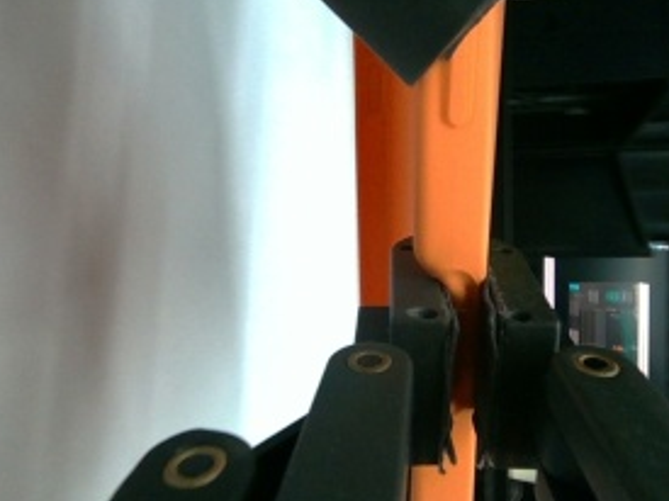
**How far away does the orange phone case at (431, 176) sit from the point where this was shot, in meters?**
Depth: 0.080m.

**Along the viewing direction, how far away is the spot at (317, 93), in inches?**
Roughly 11.3in from the viewpoint.

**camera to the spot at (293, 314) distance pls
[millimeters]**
Somewhere near 255mm.

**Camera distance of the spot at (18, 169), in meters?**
The spot at (18, 169) sits about 0.121m away.

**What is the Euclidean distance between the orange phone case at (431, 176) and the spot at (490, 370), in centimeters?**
I get 3.1cm.

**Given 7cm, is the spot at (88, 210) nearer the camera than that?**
No

